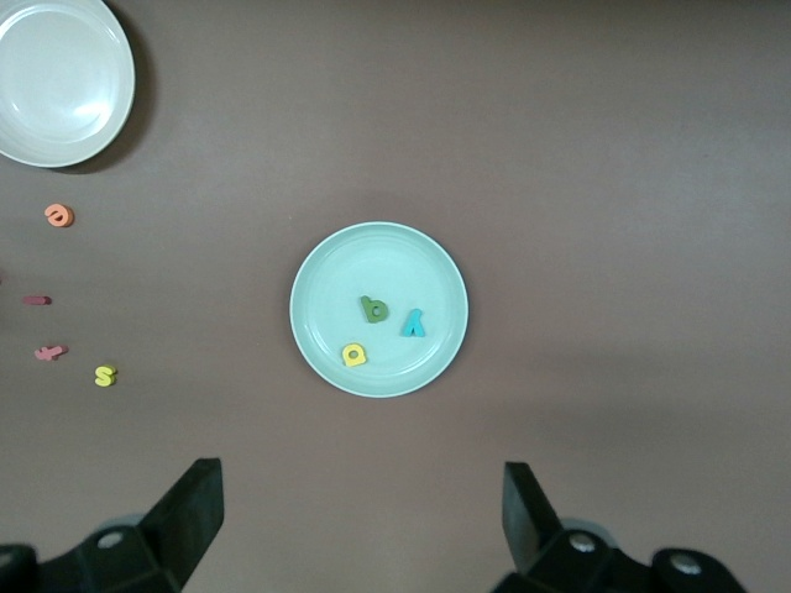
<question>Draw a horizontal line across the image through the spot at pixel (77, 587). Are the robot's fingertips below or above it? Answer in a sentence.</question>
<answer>In the image, the robot's fingertips are above the spot at pixel (77, 587).</answer>
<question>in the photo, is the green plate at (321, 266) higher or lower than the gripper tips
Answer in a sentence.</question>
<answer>In the photo, the green plate at (321, 266) appears higher than the gripper tips.</answer>
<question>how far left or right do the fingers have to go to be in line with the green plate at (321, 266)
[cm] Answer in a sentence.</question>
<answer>For the fingers to line up with the green plate at (321, 266), the hand should shift 7.2 centimetres left.</answer>
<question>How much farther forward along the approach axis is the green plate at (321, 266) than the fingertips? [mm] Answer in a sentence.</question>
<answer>The along-axis distance from the fingertips to the green plate at (321, 266) works out to 388 millimetres.</answer>
